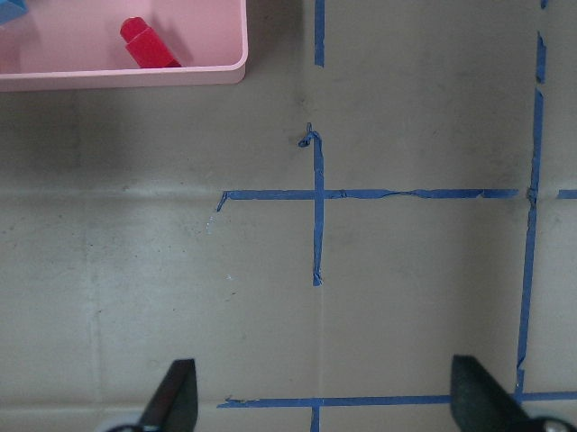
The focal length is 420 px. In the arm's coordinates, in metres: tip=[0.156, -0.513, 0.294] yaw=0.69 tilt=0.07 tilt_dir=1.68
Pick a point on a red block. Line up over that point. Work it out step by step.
Red block: at (145, 45)
Where the gripper would land: (292, 254)
Error right in the picture ≈ -0.137 m
Error up in the picture ≈ 0.210 m
Picture right, in the arm's axes = (cos(yaw), sin(yaw)) = (cos(0.69), sin(0.69)) = (0.771, 0.637)
Picture up, in the arm's axes = (-sin(yaw), cos(yaw)) = (-0.637, 0.771)
Move = error right * picture right + error up * picture up = -0.137 * (0.771, 0.637) + 0.210 * (-0.637, 0.771) = (-0.239, 0.075) m
Target = tip + move = (0.156, -0.513) + (-0.239, 0.075) = (-0.083, -0.438) m
Distance to move = sqrt((-0.239)^2 + 0.075^2) = 0.250 m
Lined up to begin with (within 0.02 m)? 0.250 >= 0.02, so no
